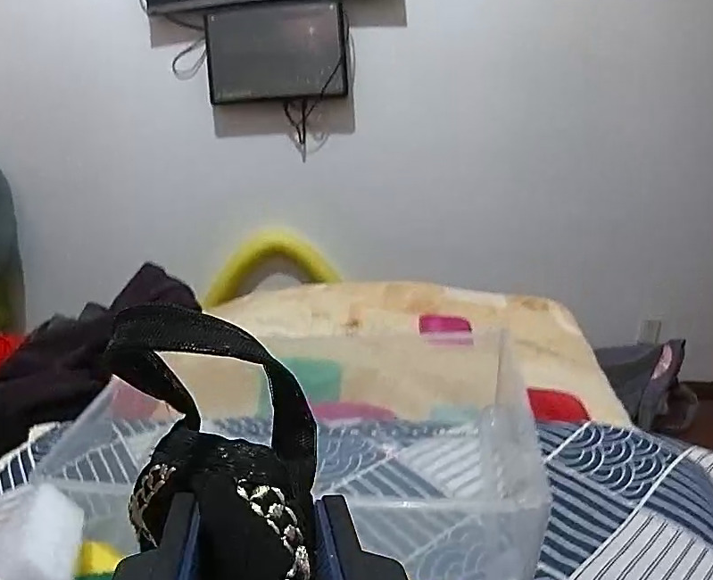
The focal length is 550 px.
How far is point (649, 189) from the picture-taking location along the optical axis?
1.592 metres

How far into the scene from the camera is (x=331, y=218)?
1.648m

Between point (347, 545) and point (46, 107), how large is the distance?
1.860 m

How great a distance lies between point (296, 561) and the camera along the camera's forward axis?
0.104 meters

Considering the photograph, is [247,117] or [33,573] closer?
[33,573]

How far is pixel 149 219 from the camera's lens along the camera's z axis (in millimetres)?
1645

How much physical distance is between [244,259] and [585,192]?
3.545 feet

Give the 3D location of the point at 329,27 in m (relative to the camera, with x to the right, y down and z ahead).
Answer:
(-0.044, -0.736, 1.421)

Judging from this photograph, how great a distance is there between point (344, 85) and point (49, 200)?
3.352ft

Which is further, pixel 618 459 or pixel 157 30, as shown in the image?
pixel 157 30

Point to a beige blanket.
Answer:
(405, 323)

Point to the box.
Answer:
[323,467]

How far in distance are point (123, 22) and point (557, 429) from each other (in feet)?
5.474

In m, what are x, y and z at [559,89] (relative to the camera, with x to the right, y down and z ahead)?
(0.626, -0.615, 1.520)

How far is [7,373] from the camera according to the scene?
82.5 cm

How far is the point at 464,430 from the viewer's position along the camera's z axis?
369 millimetres

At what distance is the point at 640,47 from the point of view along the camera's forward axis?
1464mm

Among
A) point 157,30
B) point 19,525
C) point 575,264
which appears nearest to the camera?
point 19,525

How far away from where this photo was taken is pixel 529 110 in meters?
1.540
